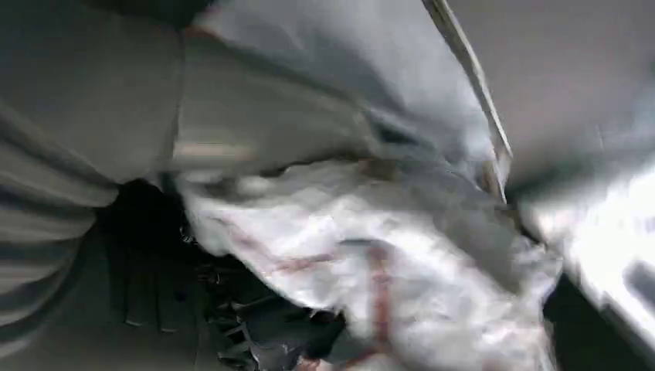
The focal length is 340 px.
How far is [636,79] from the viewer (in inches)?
7.88
